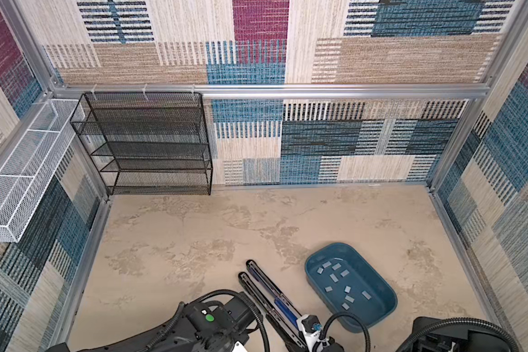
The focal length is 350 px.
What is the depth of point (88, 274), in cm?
103.3
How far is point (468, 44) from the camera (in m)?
0.893
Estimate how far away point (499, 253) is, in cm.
95.9
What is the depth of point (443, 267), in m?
1.025
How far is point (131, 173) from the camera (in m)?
1.206
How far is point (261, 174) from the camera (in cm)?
124.3
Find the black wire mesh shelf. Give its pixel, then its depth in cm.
(141, 143), 112.3 cm
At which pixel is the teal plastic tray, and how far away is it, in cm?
(346, 280), 99.3 cm
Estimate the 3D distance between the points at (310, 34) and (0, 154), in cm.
77.8
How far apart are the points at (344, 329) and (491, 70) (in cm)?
79.8
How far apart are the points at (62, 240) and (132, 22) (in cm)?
62.9
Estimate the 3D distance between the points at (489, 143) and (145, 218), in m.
1.073
